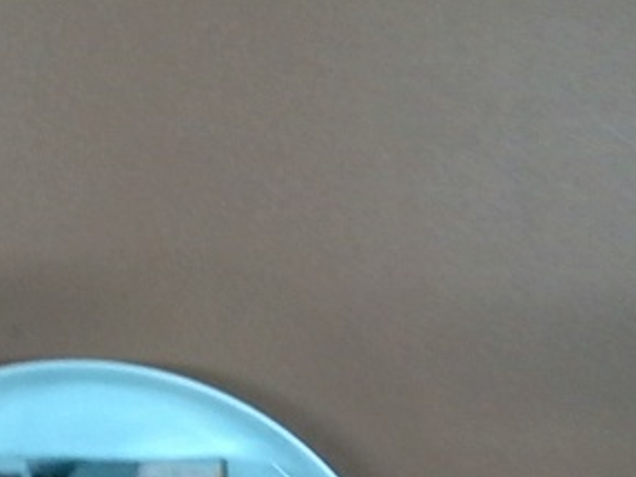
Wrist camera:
Point (231, 231) — depth?
a. 51 cm
b. 237 cm
c. 110 cm
d. 24 cm
d
How far does the camera sit from point (380, 189)?
a. 16 cm
b. 24 cm
c. 36 cm
b
How much distance separates the camera from point (25, 247)?
a. 23 cm
b. 3 cm
c. 5 cm
d. 11 cm
a
Tell me how far into the scene point (284, 27) sits, measured from the camera.
a. 24 cm
b. 35 cm
a
camera to point (513, 302) distance pls
a. 15 cm
b. 25 cm
b
Work out how far point (182, 276) is from the camera's viewpoint.
a. 24 cm
b. 71 cm
c. 41 cm
d. 14 cm
a
